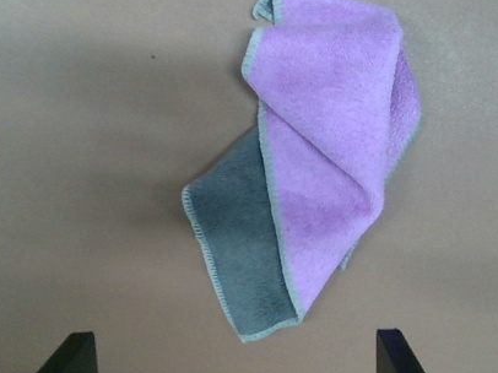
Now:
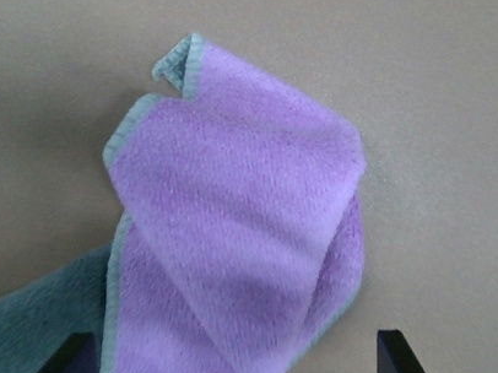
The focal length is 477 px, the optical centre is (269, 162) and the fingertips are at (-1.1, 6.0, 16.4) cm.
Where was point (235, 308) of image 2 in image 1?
[344, 139]
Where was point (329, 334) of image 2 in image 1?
[408, 153]
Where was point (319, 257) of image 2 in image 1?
[387, 96]
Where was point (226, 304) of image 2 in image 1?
[338, 139]
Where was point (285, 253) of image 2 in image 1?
[365, 98]
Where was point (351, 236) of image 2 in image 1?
[406, 83]
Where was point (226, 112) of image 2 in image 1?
[306, 24]
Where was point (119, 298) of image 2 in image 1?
[271, 159]
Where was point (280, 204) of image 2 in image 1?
[355, 69]
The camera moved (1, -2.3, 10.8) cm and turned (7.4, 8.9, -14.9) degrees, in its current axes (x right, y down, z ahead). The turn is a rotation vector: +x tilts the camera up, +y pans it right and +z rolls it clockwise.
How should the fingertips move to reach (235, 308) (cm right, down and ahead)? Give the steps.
Same point in image 1: (344, 139)
Lens distortion: small
Without the rotation = (344, 139) rotated by (-7.4, -8.9, 14.9) degrees = (266, 210)
Shift in y = 210 − 308 = -98 px
Pixels from centre = 210 − 162 = 48 px
Depth = (focal length × move down − pixels from centre × move ahead) ÷ shift = (477 × (-2.3) − 48 × 10.8) ÷ (-98) = (-1097.1 − 518.4) ÷ (-98) = -1615.5 ÷ (-98) = 16.5 cm
Right of the camera = (x − centre x) × depth ÷ focal length = (235 − 269) × 16.5 ÷ 477 = -1.2 cm
Down from the camera = (y − centre y) × depth ÷ focal length = (308 − 162) × 16.5 ÷ 477 = 5.1 cm
Offset = (right, down, depth) − fingertips = (-1.2, 5.1, 16.5) − (-1.1, 6.0, 16.4) = (-0.1, -0.9, 0.1) cm
Between the fingers? yes
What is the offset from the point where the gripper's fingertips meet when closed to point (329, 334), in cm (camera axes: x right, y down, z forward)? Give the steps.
Same point in image 1: (408, 153)
Lens distortion: small
Without the rotation = (408, 153) rotated by (-7.4, -8.9, 14.9) degrees = (322, 239)
Shift in y = 239 − 334 = -95 px
Pixels from centre = 239 − 162 = 77 px
Depth = (focal length × move down − pixels from centre × move ahead) ÷ shift = (477 × (-2.3) − 77 × 10.8) ÷ (-95) = (-1097.1 − 831.6) ÷ (-95) = -1928.7 ÷ (-95) = 20.3 cm
Right of the camera = (x − centre x) × depth ÷ focal length = (329 − 269) × 20.3 ÷ 477 = 2.6 cm
Down from the camera = (y − centre y) × depth ÷ focal length = (334 − 162) × 20.3 ÷ 477 = 7.3 cm
Offset = (right, down, depth) − fingertips = (2.6, 7.3, 20.3) − (-1.1, 6.0, 16.4) = (3.7, 1.3, 3.9) cm
Between the fingers? no
